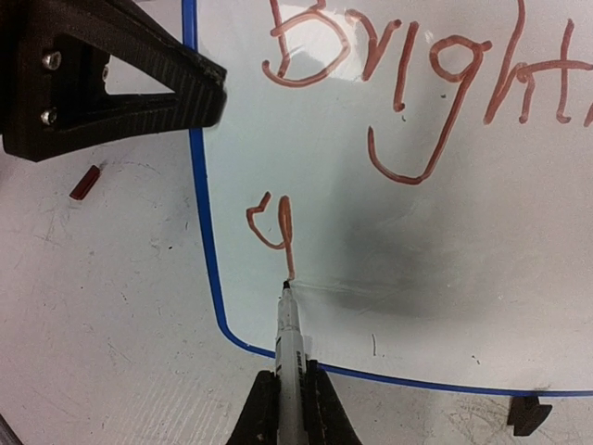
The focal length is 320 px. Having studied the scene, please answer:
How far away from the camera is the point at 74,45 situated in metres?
0.083

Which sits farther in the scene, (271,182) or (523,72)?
(271,182)

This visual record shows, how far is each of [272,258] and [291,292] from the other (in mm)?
18

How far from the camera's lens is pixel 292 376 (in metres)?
0.085

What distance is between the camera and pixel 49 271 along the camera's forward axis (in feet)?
0.822

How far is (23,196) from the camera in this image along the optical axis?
1.008ft

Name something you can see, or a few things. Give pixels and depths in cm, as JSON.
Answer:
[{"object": "marker", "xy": [289, 329], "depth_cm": 11.1}, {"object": "whiteboard", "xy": [463, 278], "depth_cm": 11.6}]

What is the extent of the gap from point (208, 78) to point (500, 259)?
0.421 feet

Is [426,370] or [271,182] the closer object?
[271,182]

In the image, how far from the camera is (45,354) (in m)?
0.210

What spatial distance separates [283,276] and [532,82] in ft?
0.409

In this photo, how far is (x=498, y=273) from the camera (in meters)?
0.110

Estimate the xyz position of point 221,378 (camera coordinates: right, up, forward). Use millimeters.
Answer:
(-46, -106, 196)

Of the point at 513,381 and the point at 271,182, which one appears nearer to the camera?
the point at 271,182

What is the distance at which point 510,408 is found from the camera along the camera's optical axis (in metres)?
0.157

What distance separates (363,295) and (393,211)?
43 millimetres

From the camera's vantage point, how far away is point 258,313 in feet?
0.527

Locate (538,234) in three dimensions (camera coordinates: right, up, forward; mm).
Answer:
(95, -4, 96)
